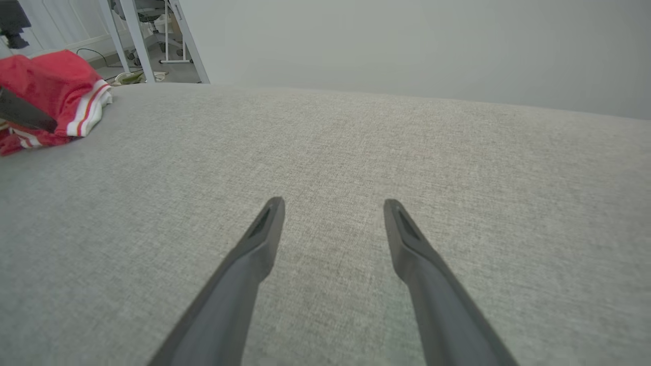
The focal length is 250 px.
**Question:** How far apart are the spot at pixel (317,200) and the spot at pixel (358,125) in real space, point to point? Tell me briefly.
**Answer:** Somewhere around 97 millimeters.

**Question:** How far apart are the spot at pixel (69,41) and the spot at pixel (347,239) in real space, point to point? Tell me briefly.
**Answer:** Somewhere around 3347 millimeters.

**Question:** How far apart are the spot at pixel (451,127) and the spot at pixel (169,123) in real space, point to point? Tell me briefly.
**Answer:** Somewhere around 275 millimeters.

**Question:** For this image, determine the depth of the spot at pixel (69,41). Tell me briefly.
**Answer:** Looks like 2116 millimeters.

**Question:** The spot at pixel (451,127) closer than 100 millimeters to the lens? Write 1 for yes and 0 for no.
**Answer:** 0

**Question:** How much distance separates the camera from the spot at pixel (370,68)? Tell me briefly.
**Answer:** About 488 millimeters.

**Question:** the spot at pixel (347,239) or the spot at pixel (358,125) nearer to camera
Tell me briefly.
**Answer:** The spot at pixel (347,239), by the look of it.

